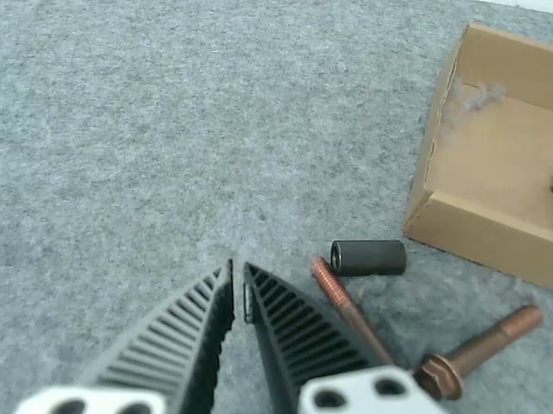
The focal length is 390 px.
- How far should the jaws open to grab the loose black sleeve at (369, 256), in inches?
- Approximately 0.7 in.
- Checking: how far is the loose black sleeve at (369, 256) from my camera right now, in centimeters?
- 18.7 cm, roughly.
